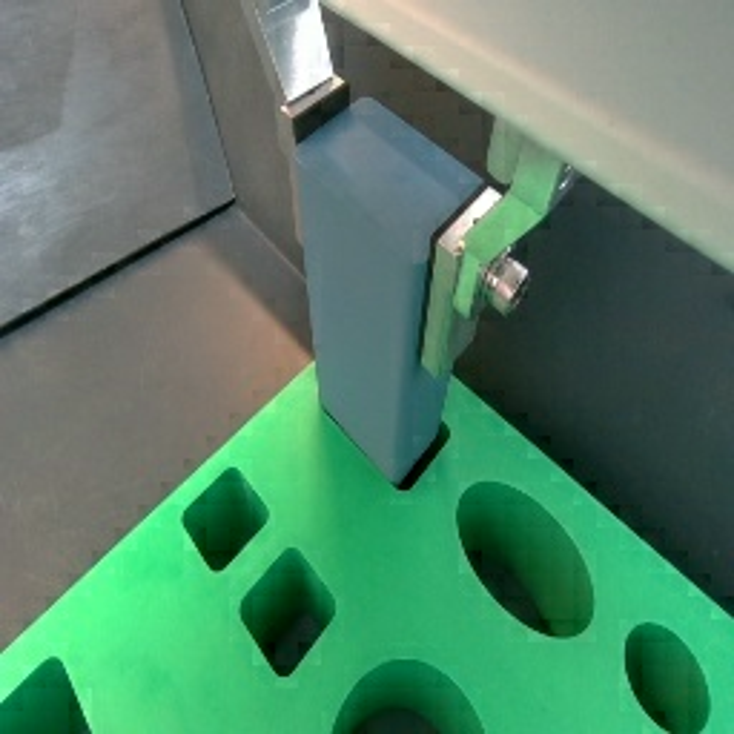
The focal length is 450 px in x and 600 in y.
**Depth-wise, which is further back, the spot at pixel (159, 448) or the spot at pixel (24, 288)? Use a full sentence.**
Looking at the spot at pixel (159, 448) and the spot at pixel (24, 288), the one further back is the spot at pixel (24, 288).

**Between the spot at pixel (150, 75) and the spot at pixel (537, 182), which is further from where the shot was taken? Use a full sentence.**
Comparing how far the spot at pixel (537, 182) and the spot at pixel (150, 75) are from the camera, the farther is the spot at pixel (150, 75).

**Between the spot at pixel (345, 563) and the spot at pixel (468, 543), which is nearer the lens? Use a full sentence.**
Between the spot at pixel (468, 543) and the spot at pixel (345, 563), the one more in the foreground is the spot at pixel (345, 563).

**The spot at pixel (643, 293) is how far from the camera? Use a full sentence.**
From where the picture was taken, the spot at pixel (643, 293) is about 18 centimeters away.

